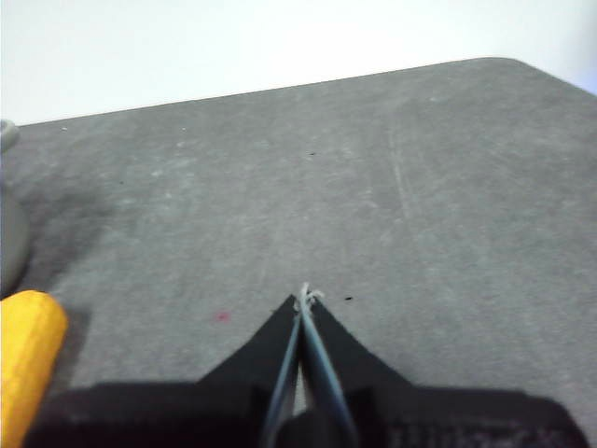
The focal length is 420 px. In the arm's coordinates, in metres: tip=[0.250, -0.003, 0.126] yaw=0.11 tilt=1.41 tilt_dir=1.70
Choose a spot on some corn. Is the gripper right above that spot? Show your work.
Corn: pixel (27, 358)
Going straight down, the gripper lands: below the image
Error right in the image ≈ -0.172 m
Error up in the image ≈ 0.069 m
Image right, in the arm's axes = (cos(yaw), sin(yaw)) = (cos(0.11), sin(0.11)) = (0.994, 0.110)
Image up, in the arm's axes = (-sin(yaw), cos(yaw)) = (-0.110, 0.994)
Move = error right × image right + error up × image up = -0.172 × (0.994, 0.110) + 0.069 × (-0.110, 0.994) = (-0.179, 0.050) m
Goal = tip + move = (0.250, -0.003) + (-0.179, 0.050) = (0.071, 0.047) m
Distance to move = √((-0.179)² + 0.050²) = 0.186 m
Lined up (within 0.02 m)? 0.186 ≥ 0.02, so no
